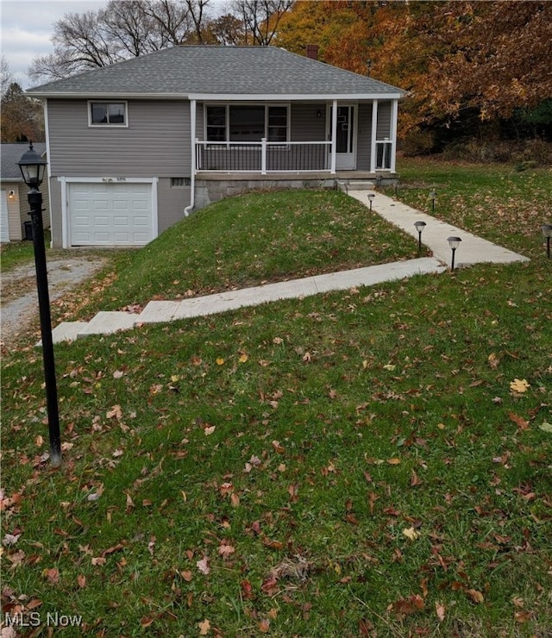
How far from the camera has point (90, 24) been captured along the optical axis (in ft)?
132

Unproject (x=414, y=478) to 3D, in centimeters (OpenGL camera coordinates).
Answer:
(89, -103, -368)

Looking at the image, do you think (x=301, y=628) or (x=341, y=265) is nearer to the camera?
(x=301, y=628)

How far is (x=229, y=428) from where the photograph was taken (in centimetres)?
447

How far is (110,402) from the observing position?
516 cm

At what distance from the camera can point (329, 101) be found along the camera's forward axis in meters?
17.1

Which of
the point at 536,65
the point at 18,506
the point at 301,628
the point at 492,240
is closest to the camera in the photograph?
the point at 301,628

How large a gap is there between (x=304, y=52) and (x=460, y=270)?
30.1m

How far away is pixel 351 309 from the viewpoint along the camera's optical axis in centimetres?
648

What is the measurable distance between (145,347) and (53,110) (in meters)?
13.6

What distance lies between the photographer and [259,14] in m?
39.5

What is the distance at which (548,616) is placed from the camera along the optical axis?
275cm

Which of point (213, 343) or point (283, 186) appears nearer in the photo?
point (213, 343)

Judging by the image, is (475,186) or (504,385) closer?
(504,385)

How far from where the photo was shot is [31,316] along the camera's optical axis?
9617 millimetres

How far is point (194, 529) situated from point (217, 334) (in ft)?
9.74

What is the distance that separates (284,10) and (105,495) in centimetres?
4051

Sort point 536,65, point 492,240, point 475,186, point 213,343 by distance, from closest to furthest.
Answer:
point 213,343 → point 536,65 → point 492,240 → point 475,186

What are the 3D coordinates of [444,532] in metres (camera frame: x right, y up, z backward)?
(0.97, -1.23, -3.29)

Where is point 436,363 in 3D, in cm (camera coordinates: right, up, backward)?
(141, -39, -501)

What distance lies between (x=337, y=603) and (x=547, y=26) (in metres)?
6.78

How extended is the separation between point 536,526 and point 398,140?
104 ft

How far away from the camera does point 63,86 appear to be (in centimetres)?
1675
